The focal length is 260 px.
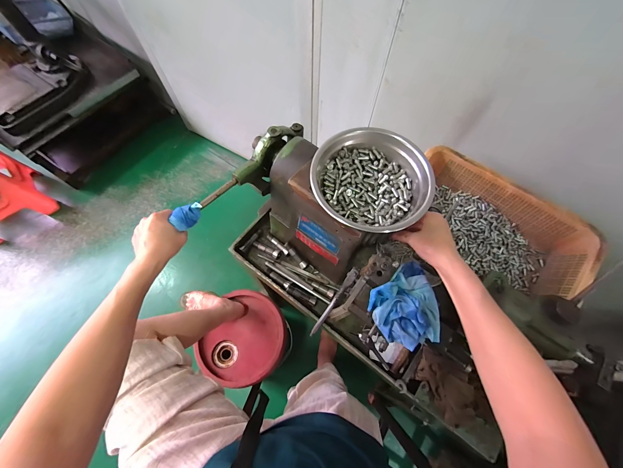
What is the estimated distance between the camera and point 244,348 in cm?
90.5

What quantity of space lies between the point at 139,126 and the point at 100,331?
1931mm

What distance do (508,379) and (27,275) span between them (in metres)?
2.02

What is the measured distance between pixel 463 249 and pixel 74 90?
76.48 inches

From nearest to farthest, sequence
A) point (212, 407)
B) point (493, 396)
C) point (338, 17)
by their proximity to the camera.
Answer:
point (493, 396), point (212, 407), point (338, 17)

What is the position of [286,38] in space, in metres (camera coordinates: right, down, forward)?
(-0.121, -0.947, 1.278)

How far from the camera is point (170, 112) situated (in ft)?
5.97

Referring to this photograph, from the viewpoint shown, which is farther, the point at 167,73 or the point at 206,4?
the point at 167,73

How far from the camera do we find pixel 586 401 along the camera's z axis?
635mm

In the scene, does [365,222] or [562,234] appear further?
[562,234]

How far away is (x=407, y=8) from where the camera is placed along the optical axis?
0.57 meters

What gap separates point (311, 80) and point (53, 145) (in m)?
1.73

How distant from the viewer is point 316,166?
384mm

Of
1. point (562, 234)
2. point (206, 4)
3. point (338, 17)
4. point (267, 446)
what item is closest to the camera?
point (267, 446)

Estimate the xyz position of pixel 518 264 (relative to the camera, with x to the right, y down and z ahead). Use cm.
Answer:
(50.2, 7.5, 64.1)

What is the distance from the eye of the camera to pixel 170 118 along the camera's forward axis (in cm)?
182.3

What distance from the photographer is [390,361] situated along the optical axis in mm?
588

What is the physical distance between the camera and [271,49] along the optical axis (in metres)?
1.31

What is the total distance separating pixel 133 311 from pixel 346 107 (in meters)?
0.84

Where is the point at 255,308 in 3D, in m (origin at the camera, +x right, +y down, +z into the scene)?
(-0.205, 0.274, 0.969)

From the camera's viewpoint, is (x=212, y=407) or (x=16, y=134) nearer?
(x=212, y=407)

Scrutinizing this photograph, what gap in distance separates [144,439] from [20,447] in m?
0.23

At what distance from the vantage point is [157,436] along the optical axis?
16.63 inches
